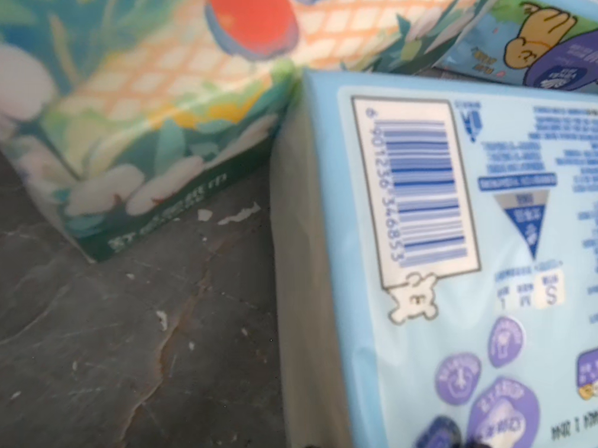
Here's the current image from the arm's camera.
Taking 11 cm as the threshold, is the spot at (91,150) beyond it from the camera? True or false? False.
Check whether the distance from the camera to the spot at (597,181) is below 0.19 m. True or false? True.
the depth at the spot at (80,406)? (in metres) About 0.113 m.
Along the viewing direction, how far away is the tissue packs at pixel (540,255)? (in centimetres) Maybe 8.7 cm.
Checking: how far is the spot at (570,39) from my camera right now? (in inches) 5.8 in or so.
